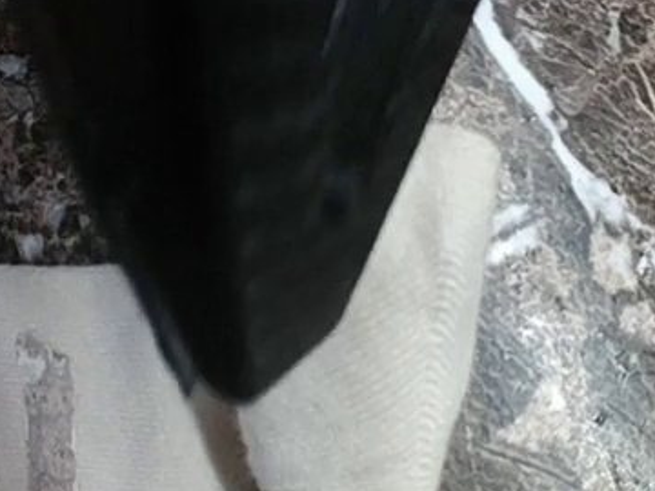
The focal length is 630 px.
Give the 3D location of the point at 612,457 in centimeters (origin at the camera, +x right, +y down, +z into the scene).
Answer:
(5.6, 4.3, 11.1)

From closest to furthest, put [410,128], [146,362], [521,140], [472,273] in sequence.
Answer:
[410,128], [472,273], [146,362], [521,140]

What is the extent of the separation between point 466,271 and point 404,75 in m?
0.036

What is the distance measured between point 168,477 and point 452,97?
0.284 ft

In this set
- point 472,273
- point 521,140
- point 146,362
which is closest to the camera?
point 472,273

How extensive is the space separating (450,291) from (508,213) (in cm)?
4.9

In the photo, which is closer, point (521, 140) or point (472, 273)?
point (472, 273)

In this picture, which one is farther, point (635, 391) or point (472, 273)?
point (635, 391)

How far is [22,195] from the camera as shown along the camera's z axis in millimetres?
107

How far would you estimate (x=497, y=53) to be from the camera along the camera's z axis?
121 mm

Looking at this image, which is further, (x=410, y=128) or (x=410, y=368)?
(x=410, y=368)

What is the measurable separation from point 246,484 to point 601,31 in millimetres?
117

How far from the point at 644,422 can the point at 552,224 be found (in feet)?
0.150

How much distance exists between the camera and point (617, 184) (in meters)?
0.119

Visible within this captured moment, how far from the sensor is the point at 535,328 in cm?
11.3

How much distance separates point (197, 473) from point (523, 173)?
8.1cm

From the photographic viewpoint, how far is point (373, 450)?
76mm

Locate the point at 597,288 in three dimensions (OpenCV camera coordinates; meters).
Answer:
(0.053, 0.009, 0.116)

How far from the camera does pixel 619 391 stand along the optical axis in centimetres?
11.3

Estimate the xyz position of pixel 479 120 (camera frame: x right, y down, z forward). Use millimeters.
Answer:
(30, -24, 118)

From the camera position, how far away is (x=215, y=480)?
0.308 feet

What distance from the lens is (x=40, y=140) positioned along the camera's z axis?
109 mm

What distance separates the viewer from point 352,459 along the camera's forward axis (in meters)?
0.076
